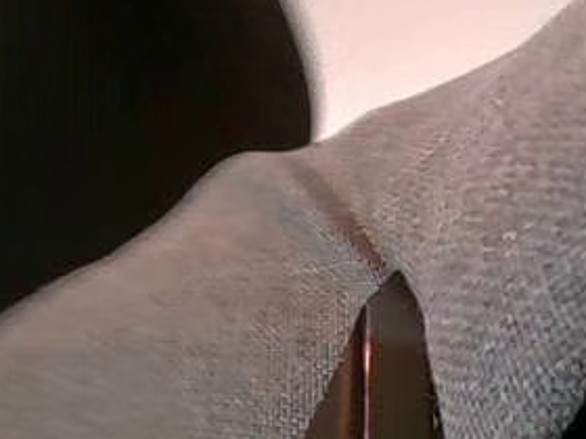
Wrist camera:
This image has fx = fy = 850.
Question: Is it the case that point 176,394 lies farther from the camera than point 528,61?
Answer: Yes.

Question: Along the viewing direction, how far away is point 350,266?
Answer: 5 inches.

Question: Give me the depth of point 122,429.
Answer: 5 inches.

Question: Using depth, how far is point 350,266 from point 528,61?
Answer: 2 inches.

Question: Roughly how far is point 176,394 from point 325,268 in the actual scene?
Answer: 1 inch.

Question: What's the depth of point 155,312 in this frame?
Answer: 5 inches.

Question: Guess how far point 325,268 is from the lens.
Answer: 5 inches.

